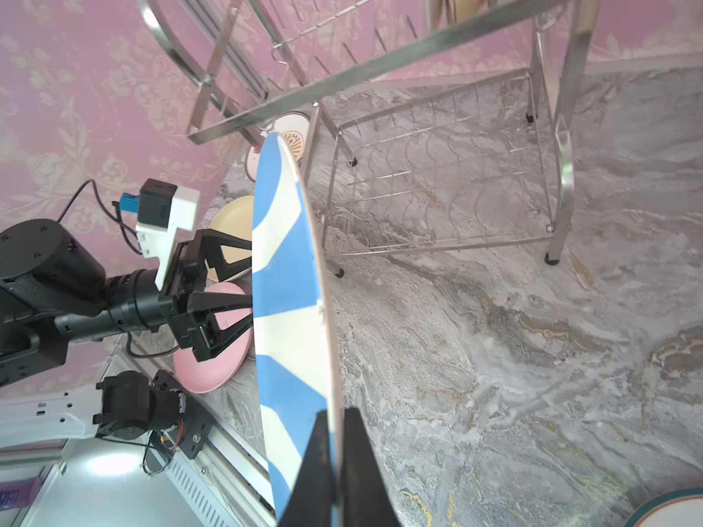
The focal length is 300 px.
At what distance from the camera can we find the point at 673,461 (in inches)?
12.06

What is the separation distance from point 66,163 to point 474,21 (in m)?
0.771

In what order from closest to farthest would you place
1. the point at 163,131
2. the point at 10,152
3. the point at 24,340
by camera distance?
1. the point at 24,340
2. the point at 10,152
3. the point at 163,131

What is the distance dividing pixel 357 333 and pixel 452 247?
0.629 feet

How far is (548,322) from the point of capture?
1.263 ft

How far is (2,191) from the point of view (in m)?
0.504

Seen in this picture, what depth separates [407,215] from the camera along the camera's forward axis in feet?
1.706

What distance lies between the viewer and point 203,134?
249 mm

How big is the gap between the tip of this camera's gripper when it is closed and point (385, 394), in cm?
36.0

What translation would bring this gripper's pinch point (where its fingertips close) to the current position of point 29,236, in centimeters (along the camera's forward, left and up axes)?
(13.0, 25.9, 7.0)

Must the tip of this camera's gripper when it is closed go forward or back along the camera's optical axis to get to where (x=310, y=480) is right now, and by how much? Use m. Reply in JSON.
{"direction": "back", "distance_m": 0.029}

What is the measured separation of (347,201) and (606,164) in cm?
39.0

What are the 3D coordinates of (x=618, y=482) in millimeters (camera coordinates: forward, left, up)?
(315, -265, -204)

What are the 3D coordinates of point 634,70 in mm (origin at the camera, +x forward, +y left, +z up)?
(453, -413, 263)

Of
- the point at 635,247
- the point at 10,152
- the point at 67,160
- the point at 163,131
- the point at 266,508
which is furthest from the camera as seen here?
the point at 163,131

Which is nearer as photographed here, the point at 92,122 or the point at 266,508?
the point at 266,508

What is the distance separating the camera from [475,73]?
0.575m

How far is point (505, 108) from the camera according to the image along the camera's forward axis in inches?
20.37

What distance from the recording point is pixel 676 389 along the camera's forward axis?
1.058 feet

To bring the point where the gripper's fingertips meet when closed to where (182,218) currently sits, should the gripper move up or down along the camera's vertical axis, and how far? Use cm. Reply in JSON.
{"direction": "up", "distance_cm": 8.7}

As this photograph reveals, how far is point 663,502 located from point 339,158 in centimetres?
62.4

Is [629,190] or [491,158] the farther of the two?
[491,158]

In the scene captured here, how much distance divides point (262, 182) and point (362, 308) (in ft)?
1.219

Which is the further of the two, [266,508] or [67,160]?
[67,160]

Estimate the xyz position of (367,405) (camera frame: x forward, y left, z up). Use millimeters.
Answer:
(433, -22, -191)

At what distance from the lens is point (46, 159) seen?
0.541m

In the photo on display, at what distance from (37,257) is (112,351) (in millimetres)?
651
